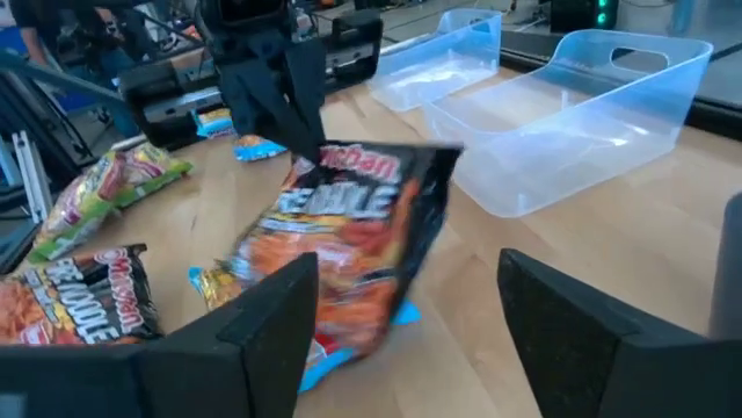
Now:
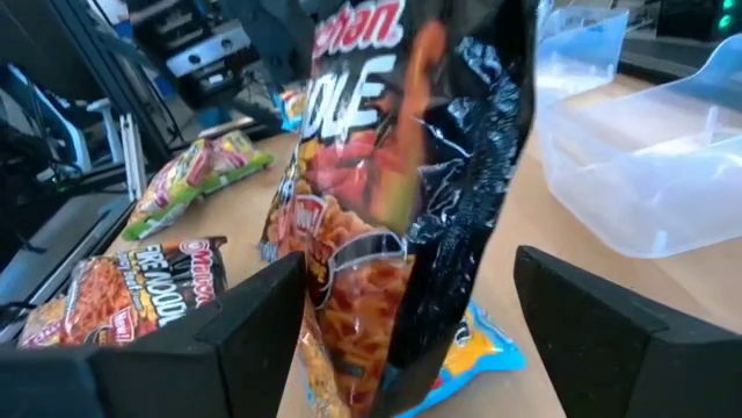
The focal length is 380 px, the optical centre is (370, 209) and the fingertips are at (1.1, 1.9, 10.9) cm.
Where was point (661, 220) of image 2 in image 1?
[522, 184]
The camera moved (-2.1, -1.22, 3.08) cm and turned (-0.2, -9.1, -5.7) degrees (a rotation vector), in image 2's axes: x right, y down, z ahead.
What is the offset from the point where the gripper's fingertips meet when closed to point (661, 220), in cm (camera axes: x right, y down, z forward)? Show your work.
In image 1: (522, 184)
Lens distortion: small
Corrected for the turn = (522, 184) rotated by (0.2, 9.1, 5.7) degrees = (599, 200)
Parallax in x = 599 - 661 = -62 px
Pixels from centre = 599 - 370 = 229 px
Depth = (focal length × move right - pixels from centre × move ahead) / parallax = (380 × (-2.1) - 229 × 3.08) / (-62) = (-798 - 705.32) / (-62) = -1503.32 / (-62) = 24.2 cm
Right of the camera ≈ 18.7 cm
Down from the camera ≈ 0.7 cm
Offset = (right, down, depth) - fingertips = (18.7, 0.7, 24.2) - (1.1, 1.9, 10.9) = (17.6, -1.2, 13.3) cm
Between the fingers? no
